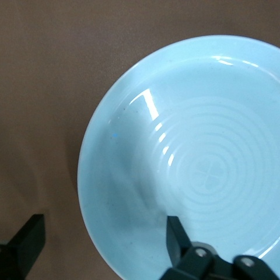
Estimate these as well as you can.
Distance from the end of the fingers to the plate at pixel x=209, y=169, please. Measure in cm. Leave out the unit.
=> 8.3
